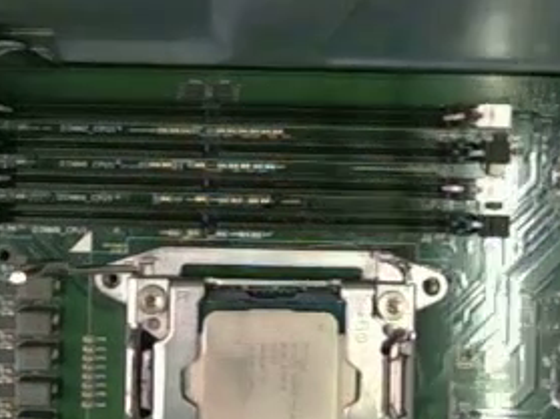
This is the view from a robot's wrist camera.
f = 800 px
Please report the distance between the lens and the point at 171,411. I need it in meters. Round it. about 0.23 m
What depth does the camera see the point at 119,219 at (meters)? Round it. about 0.23 m
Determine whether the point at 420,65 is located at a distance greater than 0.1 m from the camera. yep
